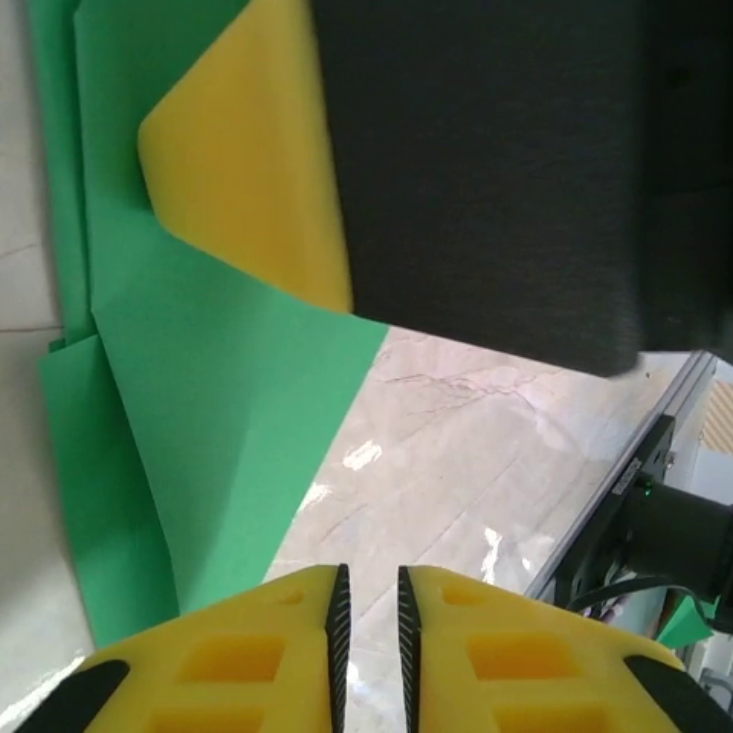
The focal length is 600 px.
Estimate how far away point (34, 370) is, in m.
0.084
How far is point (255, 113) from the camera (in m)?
0.065
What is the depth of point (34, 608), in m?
0.093
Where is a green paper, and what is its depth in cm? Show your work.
Position in the image: (121, 558)
Edge pixels: (63, 500), (144, 478)
Size in the image = sqrt((144 - 63)^2 + (500 - 478)^2) = 84 px
Physical size: about 1.3 cm
Depth = focal length * physical size / size in the image = 600 * 1.3 / 84 = 9.3 cm
